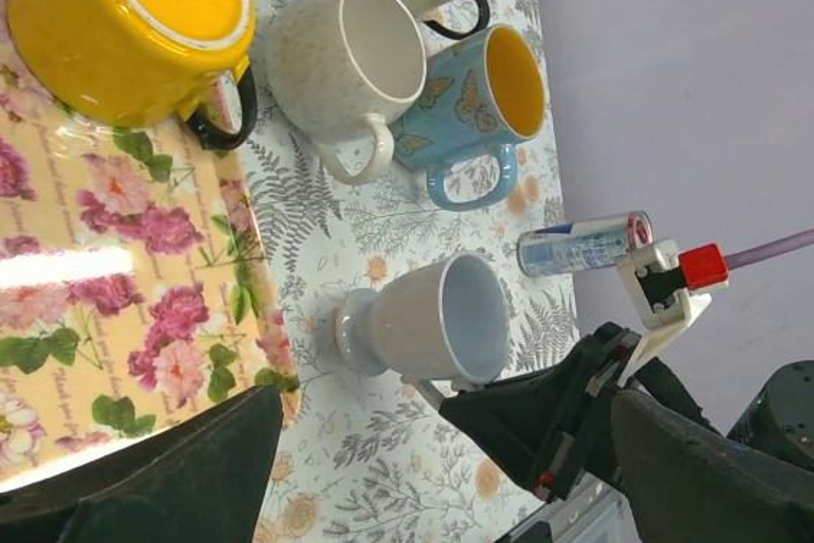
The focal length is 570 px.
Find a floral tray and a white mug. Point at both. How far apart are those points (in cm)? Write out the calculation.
Floral tray: at (141, 317), depth ~ 31.3 cm
White mug: at (437, 324), depth ~ 32.3 cm
Gap in the image plane ~ 16.5 cm
Depth gap = 32.3 - 31.3 = 1.0 cm
Distance = sqrt(gap in the image plane**2 + depth gap**2) = sqrt(16.5**2 + 1.0**2) = 16.5 cm
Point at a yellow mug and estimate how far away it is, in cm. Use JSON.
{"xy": [133, 54], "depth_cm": 24.8}
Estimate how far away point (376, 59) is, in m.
0.390
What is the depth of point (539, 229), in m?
0.618
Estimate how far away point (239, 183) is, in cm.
35.3
